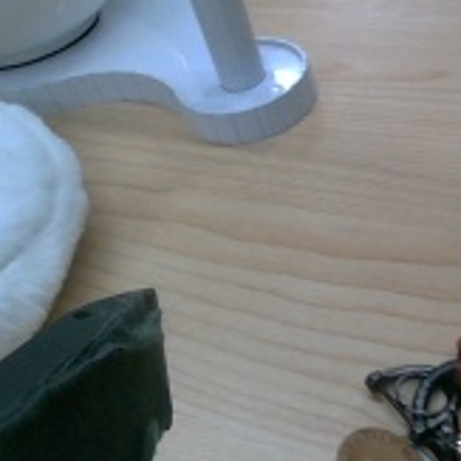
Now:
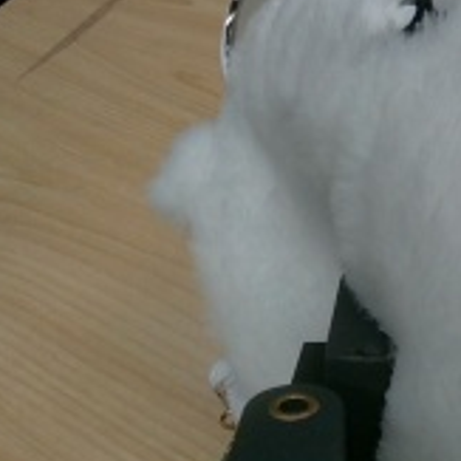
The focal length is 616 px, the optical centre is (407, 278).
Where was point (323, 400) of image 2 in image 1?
out of view
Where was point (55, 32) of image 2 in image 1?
out of view
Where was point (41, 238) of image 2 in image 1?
out of view
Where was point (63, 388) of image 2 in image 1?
out of view
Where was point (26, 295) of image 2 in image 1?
out of view
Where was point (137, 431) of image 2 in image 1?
out of view
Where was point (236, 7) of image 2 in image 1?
out of view
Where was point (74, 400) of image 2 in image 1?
out of view
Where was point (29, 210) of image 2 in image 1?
out of view
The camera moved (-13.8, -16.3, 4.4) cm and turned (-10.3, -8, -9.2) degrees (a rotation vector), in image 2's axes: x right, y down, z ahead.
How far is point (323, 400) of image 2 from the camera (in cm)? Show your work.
In image 1: out of view, so can't triangulate
Estimated depth ≈ 7.6 cm
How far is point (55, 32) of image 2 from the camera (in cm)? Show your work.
In image 1: out of view, so can't triangulate
Estimated depth ≈ 37.3 cm
